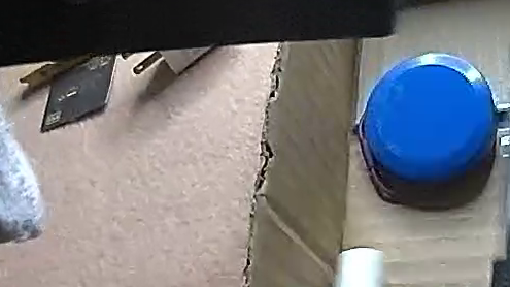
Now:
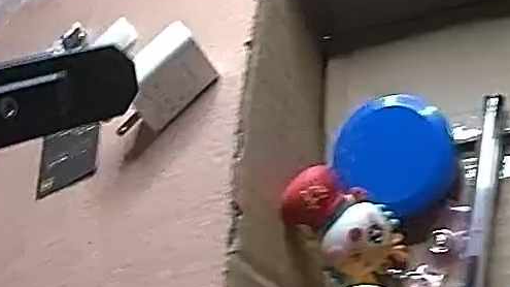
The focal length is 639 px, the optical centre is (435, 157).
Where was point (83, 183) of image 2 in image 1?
[92, 119]
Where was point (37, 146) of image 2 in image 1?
[46, 75]
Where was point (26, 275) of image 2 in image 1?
hidden
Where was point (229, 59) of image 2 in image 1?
hidden
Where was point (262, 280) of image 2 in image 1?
[286, 229]
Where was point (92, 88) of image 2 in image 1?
moved
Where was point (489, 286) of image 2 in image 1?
out of view
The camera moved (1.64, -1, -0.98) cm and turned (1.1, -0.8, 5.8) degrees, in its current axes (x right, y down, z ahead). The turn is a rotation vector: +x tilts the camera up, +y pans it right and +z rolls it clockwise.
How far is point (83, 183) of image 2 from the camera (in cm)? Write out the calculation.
Match in image 1: (92, 119)
Lens distortion: too large to triangulate
Estimated depth ≈ 31.2 cm
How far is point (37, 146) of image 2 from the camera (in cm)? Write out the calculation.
Match in image 1: (46, 75)
Lens distortion: too large to triangulate
Estimated depth ≈ 34.0 cm
